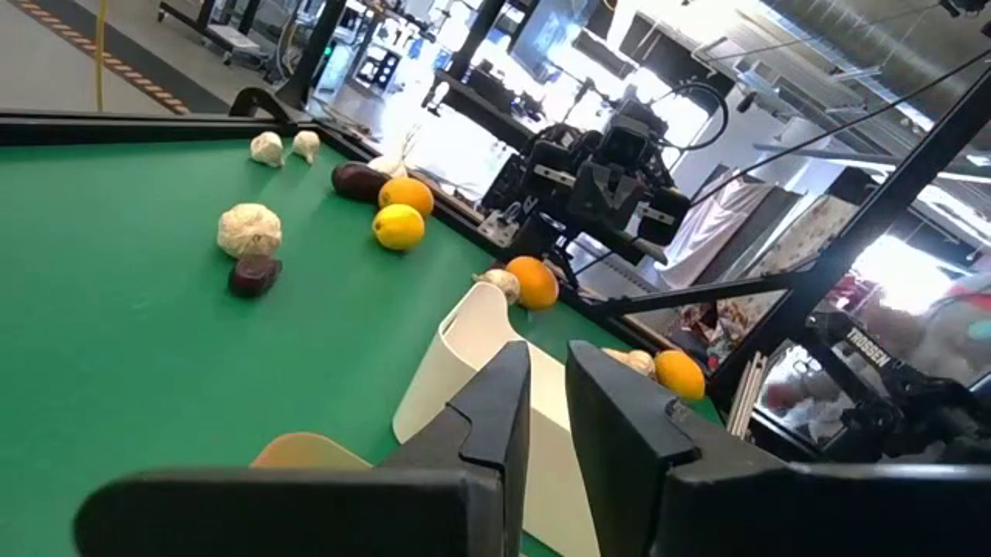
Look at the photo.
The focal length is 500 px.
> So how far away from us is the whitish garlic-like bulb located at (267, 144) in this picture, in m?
0.550 meters.
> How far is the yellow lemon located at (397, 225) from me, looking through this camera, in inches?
21.6 inches.
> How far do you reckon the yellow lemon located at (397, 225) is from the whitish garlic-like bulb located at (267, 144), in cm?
17.0 centimeters.
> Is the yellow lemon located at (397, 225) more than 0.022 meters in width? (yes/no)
Yes.
